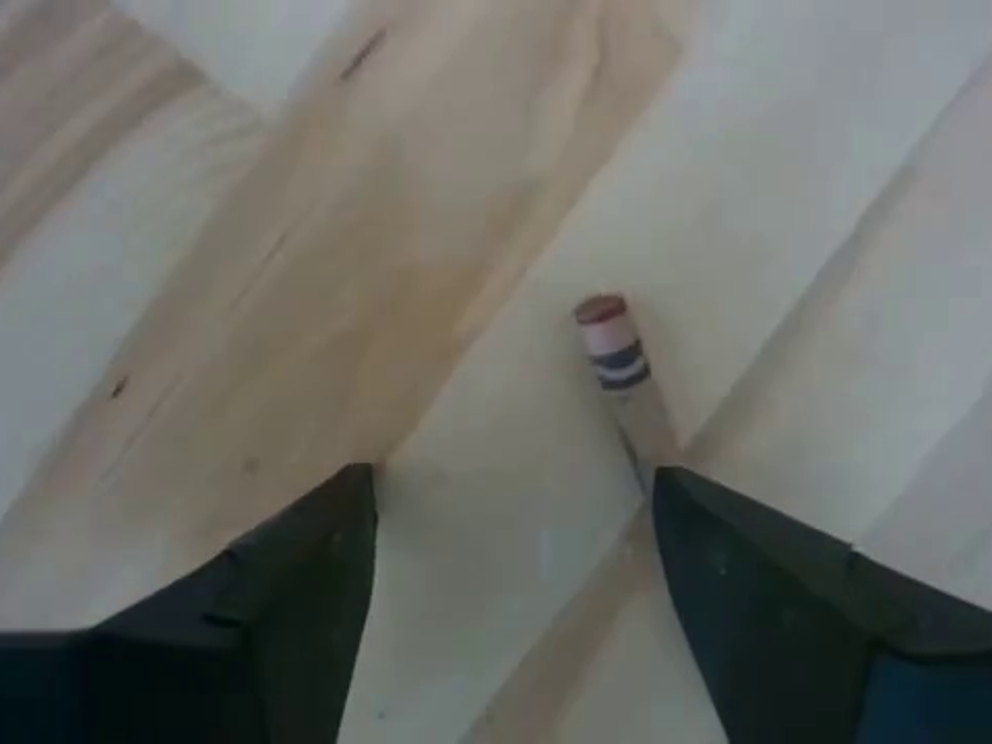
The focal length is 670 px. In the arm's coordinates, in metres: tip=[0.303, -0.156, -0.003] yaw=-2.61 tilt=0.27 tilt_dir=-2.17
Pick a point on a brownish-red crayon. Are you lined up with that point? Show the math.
Brownish-red crayon: pixel (614, 362)
Where the gripper would land: (507, 479)
Error right in the image ≈ 0.017 m
Error up in the image ≈ 0.020 m
Image right, in the arm's axes = (cos(yaw), sin(yaw)) = (cos(-2.61), sin(-2.61)) = (-0.862, -0.507)
Image up, in the arm's axes = (-sin(yaw), cos(yaw)) = (0.507, -0.862)
Move = error right * image right + error up * image up = 0.017 * (-0.862, -0.507) + 0.020 * (0.507, -0.862) = (-0.005, -0.026) m
New position = tip + move = (0.303, -0.156) + (-0.005, -0.026) = (0.298, -0.182) m
Distance to move = sqrt((-0.005)^2 + (-0.026)^2) = 0.026 m
Lined up (within 0.02 m)? 0.026 >= 0.02, so no
